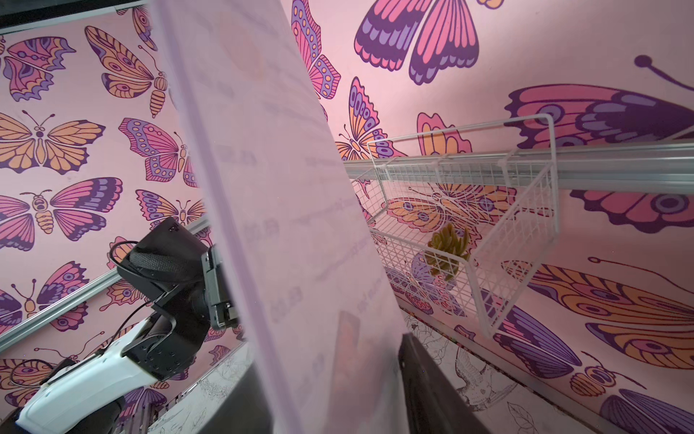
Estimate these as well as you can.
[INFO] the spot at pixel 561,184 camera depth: 9 in.
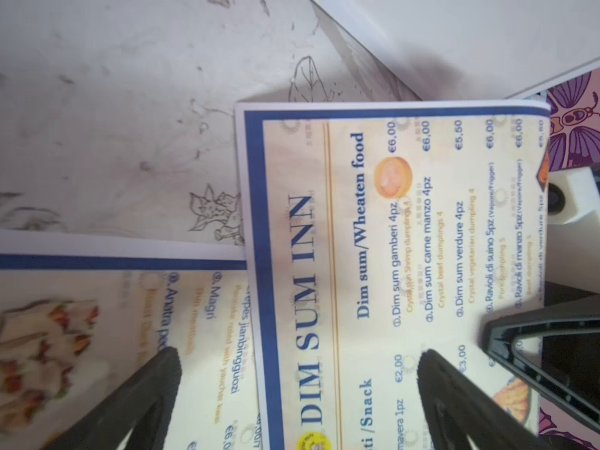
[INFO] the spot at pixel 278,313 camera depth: 5 in.
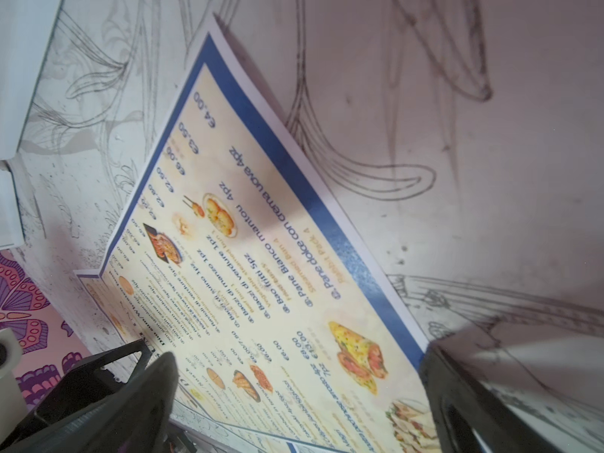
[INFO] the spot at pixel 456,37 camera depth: 2 in.
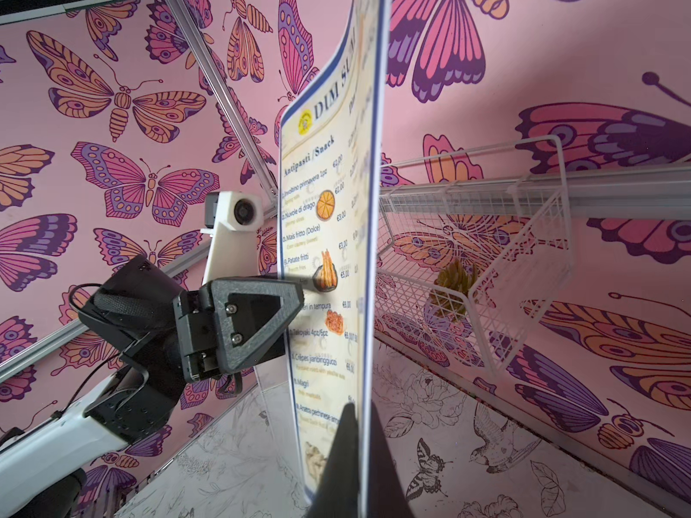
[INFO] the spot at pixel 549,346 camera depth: 16 in.
